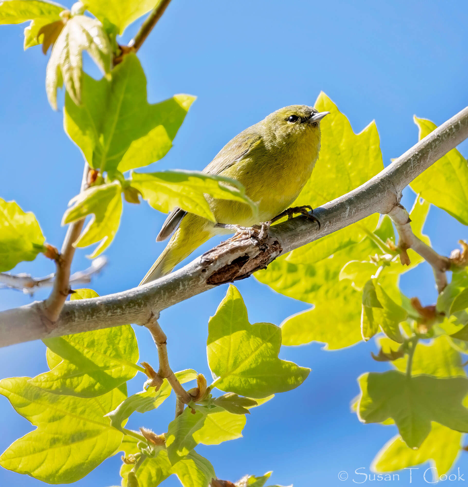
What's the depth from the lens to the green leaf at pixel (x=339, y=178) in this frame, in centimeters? 27.0
